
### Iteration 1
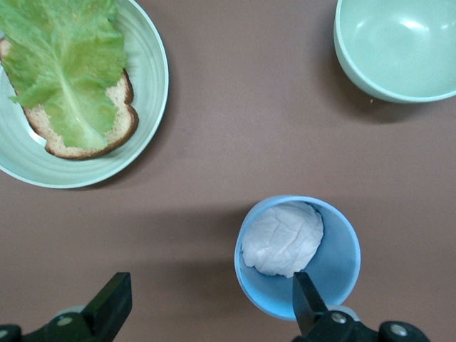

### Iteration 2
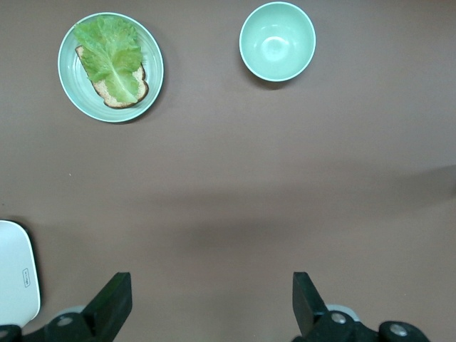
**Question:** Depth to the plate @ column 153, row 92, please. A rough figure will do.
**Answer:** roughly 54 centimeters

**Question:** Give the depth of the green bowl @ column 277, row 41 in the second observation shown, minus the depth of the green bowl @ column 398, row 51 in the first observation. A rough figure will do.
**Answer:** 26 centimeters

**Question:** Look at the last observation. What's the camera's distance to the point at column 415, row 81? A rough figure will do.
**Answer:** roughly 55 centimeters

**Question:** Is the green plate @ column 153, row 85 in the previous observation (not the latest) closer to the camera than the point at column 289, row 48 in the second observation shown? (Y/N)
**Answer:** Y

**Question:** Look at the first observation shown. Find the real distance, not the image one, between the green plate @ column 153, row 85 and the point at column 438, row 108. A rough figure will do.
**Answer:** roughly 28 centimeters

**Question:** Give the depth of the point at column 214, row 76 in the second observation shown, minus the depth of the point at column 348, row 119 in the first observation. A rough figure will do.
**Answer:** 27 centimeters

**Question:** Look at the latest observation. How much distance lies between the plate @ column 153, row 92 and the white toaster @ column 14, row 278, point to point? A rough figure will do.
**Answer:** roughly 46 centimeters

